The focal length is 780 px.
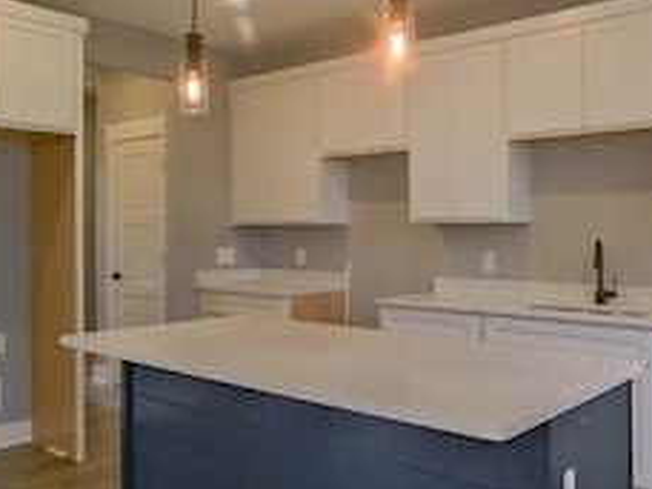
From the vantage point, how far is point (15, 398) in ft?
15.4

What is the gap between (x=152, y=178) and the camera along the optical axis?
232 inches

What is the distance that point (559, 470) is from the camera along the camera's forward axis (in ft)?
6.62

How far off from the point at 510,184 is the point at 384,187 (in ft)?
3.67

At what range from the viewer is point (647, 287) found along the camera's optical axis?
4.13m

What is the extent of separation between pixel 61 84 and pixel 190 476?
91.2 inches

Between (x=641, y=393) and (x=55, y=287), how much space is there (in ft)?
10.4

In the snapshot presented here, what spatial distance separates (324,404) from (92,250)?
15.5 ft

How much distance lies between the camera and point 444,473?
86.1 inches

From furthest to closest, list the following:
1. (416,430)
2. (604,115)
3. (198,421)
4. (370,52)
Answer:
(370,52) > (604,115) > (198,421) > (416,430)

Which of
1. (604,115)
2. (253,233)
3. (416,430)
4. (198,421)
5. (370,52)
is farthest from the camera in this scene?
(253,233)

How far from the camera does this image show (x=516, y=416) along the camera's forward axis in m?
1.81

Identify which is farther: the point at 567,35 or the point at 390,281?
the point at 390,281

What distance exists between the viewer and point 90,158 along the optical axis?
660cm

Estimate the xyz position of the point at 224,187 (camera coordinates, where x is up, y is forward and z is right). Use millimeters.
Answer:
(438, 5865, -761)

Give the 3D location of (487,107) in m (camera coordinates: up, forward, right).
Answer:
(0.78, 4.37, 0.91)

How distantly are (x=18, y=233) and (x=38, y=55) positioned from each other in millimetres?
1141

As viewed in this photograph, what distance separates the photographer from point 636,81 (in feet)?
12.5

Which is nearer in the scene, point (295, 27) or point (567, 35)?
point (567, 35)

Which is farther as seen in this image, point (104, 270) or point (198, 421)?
point (104, 270)

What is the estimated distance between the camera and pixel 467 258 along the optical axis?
486cm

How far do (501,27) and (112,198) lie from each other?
3553 mm

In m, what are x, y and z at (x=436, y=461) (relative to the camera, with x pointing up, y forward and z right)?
(-0.60, 2.21, 0.31)
